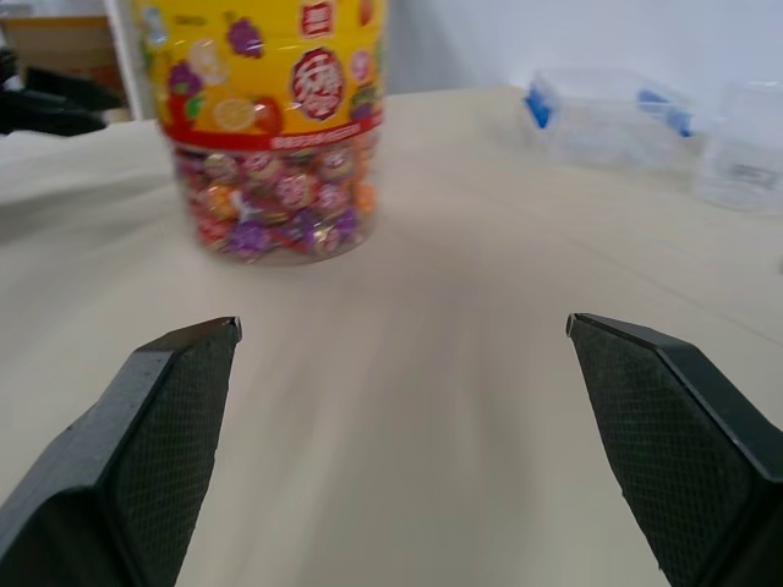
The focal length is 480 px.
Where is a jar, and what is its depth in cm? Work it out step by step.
Position in the image: (273, 135)
Edge pixels: (163, 132), (377, 132)
Span in the image = 377 - 163 = 214 px
Actual span ≈ 12.4 cm
Depth = focal length × actual span / span in the image = 480 × 12.4 / 214 = 27.8 cm
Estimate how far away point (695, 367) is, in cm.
6.9
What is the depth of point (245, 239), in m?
0.297
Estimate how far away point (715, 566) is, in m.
0.061
